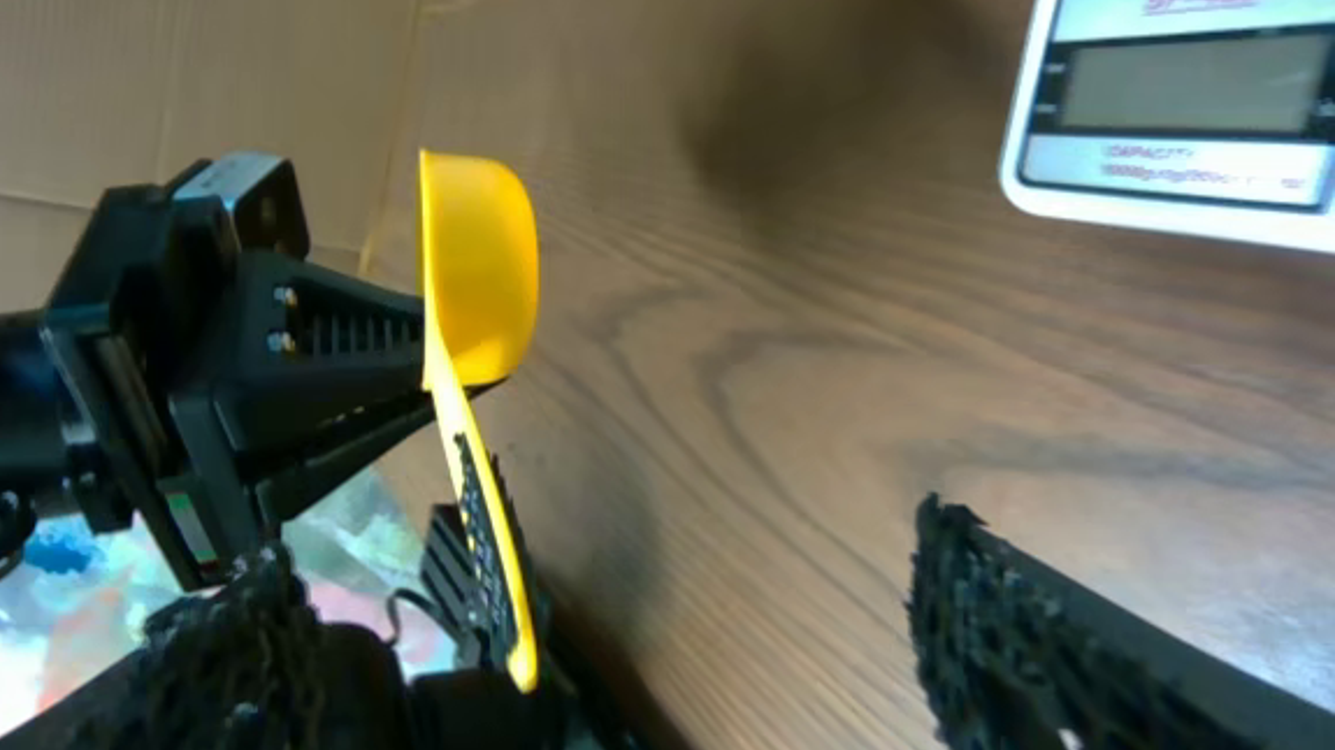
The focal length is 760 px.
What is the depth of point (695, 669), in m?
0.321
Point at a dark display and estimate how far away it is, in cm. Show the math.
Pixel: (1238, 82)
Opposite edges: (1196, 42), (1196, 128)
Size in the image = 128 - 42 = 86 px
Physical size ≈ 2.0 cm
Depth = focal length · physical size / size in the image = 760 · 2.0 / 86 = 17.7 cm
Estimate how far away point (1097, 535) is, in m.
0.196
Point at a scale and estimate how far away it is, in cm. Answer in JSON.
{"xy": [1173, 112], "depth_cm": 17.6}
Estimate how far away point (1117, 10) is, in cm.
18.7
